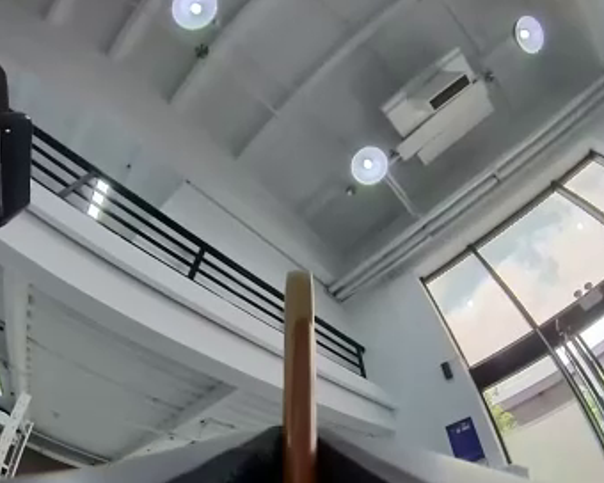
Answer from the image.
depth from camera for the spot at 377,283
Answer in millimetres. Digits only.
4463

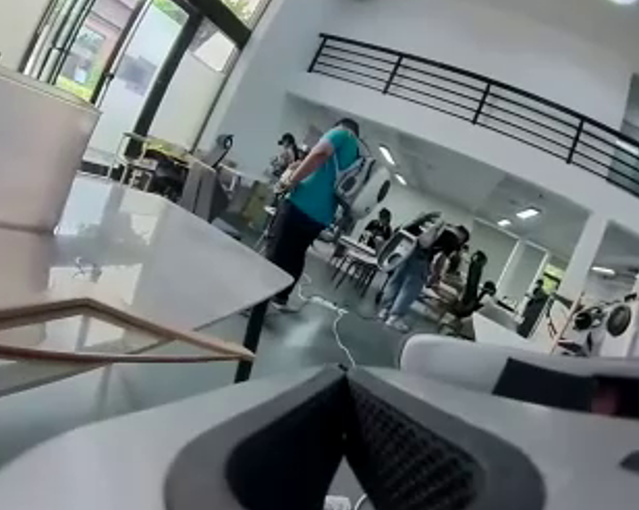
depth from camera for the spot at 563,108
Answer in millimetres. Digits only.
3534

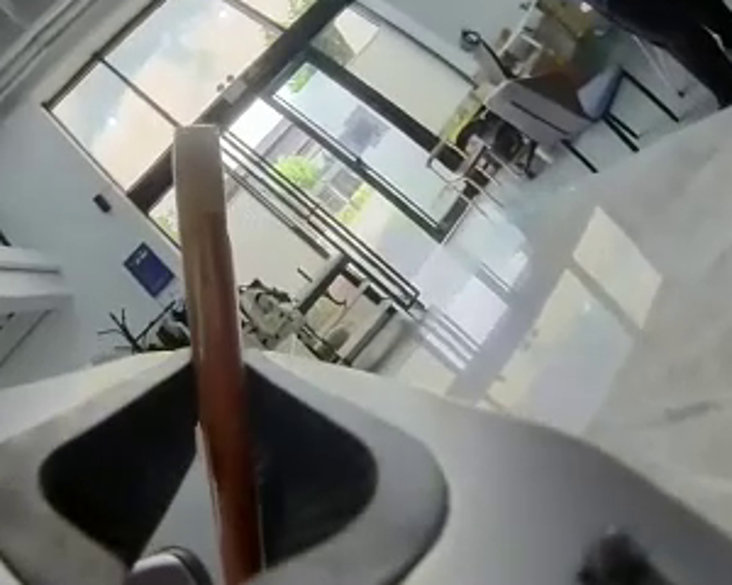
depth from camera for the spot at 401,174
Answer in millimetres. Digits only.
3695

